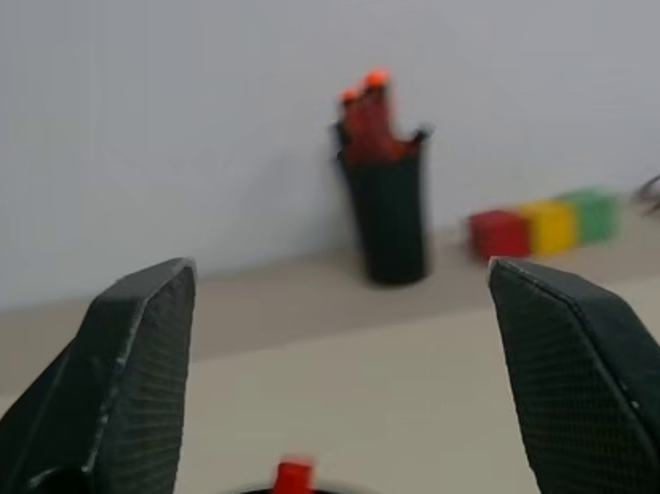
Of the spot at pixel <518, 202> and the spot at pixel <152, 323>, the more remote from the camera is the spot at pixel <518, 202>.
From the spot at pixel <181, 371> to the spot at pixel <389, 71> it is 23.9 inches.
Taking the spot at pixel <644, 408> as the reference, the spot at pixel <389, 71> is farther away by 23.4 inches.
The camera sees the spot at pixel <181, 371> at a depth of 3.6 inches.
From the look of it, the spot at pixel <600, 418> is 2.8 inches from the camera.
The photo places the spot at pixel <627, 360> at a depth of 2.8 inches.
